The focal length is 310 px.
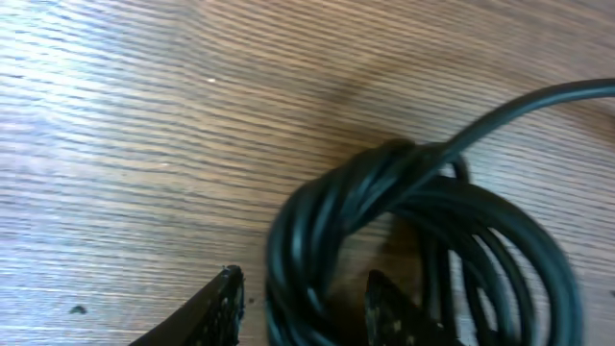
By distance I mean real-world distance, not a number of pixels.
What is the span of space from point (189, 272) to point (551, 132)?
16.8 centimetres

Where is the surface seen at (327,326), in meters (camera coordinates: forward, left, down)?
(0.105, -0.006, 0.051)

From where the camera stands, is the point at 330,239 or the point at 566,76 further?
the point at 566,76

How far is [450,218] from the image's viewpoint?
4.35 inches

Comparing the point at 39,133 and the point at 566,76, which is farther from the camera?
the point at 566,76

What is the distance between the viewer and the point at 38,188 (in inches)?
4.05

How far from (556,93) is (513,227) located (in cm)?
4.9

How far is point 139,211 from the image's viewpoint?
0.363 ft

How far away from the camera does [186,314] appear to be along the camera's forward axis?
6.4 cm

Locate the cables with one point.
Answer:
(365, 173)

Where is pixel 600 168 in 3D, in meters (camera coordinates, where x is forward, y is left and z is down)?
(0.151, -0.143, -0.003)

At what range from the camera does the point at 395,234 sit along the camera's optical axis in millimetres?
133

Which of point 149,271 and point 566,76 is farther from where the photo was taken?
point 566,76

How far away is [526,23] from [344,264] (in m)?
0.127

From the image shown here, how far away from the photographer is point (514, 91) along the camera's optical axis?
0.438 ft

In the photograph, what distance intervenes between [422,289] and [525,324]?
0.036 metres

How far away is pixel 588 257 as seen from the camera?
160mm

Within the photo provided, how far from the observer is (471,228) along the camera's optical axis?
0.361 ft
